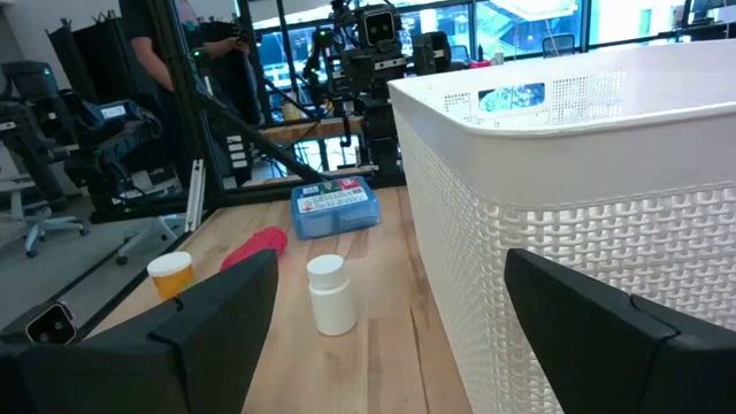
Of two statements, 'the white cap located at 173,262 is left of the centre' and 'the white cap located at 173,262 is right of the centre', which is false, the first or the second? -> The second
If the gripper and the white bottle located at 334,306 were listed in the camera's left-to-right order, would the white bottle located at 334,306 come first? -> Yes
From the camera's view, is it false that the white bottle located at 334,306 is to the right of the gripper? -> Yes
